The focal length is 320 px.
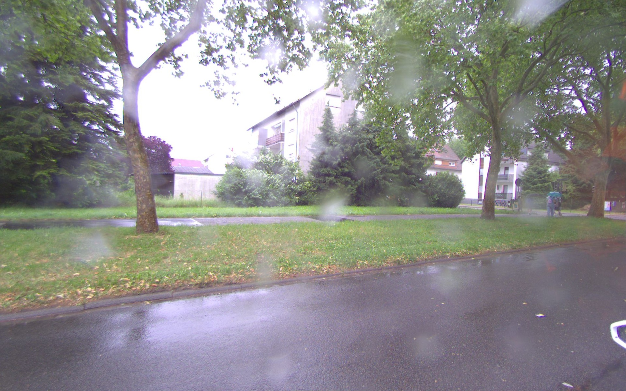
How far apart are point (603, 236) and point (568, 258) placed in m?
7.17

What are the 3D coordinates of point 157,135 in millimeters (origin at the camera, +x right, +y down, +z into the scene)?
(-25208, -9613, 51397)

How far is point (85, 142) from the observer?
17677 mm

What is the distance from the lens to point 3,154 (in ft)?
49.6

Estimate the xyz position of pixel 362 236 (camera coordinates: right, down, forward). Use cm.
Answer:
(139, 109, 950)

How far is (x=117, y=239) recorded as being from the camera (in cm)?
705

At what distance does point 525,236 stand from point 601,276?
4.89 m

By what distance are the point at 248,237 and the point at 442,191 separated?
100ft

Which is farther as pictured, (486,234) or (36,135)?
(36,135)

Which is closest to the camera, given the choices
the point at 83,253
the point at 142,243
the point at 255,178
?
the point at 83,253

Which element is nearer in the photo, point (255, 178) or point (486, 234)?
point (486, 234)

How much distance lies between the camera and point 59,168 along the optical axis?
56.5 feet

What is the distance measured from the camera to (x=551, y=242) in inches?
426

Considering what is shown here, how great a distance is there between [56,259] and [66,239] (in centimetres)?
144

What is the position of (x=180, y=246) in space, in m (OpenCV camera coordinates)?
(-2.90, 1.01, 6.89)

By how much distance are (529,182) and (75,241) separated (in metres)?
53.2

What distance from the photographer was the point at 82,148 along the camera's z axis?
1767 cm

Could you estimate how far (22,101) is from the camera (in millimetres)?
18550

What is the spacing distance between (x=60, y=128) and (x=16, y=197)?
14.2ft

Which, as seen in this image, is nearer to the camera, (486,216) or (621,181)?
(486,216)

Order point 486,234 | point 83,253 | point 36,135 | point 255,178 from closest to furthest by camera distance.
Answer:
point 83,253 → point 486,234 → point 36,135 → point 255,178

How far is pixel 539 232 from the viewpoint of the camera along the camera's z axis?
11.9 meters

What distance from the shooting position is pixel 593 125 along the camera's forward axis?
24.3 m
